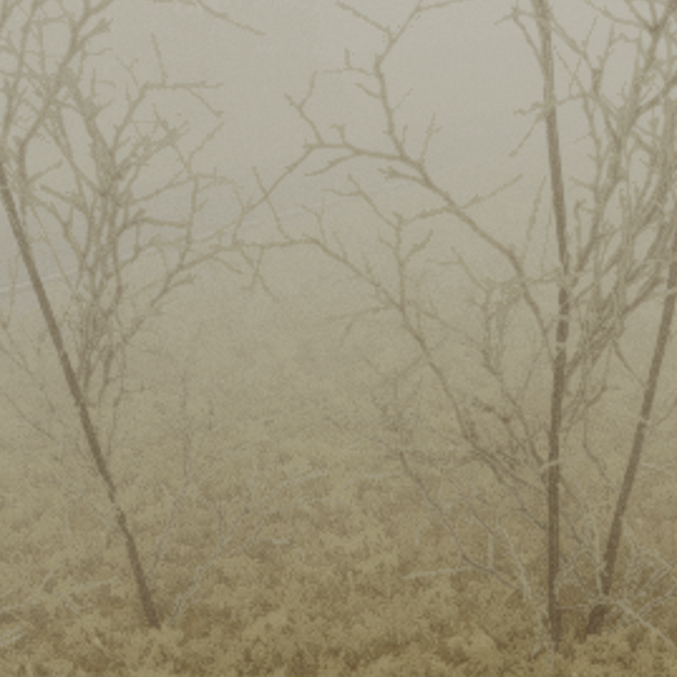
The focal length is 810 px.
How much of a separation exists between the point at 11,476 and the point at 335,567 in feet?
19.1

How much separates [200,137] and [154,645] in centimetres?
3107

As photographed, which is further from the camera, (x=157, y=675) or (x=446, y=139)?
(x=446, y=139)

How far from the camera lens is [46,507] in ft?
42.7

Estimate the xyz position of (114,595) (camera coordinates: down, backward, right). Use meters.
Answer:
(3.41, -10.93, -2.85)

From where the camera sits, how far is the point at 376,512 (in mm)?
11721

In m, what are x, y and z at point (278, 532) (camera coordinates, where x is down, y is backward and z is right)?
(2.76, -11.40, -0.80)

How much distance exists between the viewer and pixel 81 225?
26.3 meters

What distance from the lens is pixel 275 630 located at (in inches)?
367

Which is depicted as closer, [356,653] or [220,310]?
[356,653]

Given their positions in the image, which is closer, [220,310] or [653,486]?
[653,486]

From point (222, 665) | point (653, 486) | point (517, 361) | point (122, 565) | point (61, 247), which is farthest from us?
point (61, 247)

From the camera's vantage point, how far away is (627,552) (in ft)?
33.7

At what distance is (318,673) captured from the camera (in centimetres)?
927

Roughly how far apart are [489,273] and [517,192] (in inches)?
260

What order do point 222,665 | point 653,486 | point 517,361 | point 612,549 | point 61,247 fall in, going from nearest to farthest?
point 612,549 → point 222,665 → point 653,486 → point 517,361 → point 61,247

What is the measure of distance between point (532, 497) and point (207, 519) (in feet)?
15.7

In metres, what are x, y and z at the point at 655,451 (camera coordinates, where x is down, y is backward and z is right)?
(1.80, -12.06, 5.06)

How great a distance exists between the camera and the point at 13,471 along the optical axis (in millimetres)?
13457

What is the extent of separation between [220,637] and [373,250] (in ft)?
45.6
